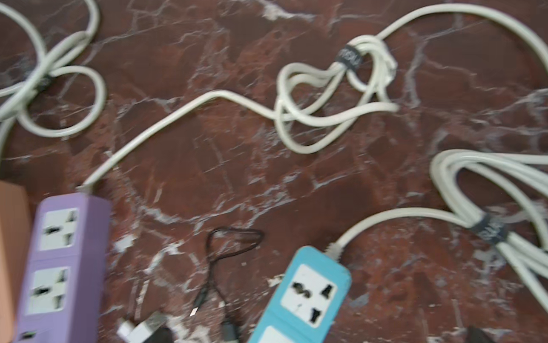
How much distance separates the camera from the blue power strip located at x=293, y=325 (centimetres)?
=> 22 cm
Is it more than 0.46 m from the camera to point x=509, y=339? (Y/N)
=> N
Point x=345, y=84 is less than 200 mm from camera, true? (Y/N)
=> N
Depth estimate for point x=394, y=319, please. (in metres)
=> 0.23 m
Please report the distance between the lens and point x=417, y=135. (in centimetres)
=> 27 cm
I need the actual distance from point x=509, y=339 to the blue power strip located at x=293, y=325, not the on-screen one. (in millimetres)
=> 174 mm
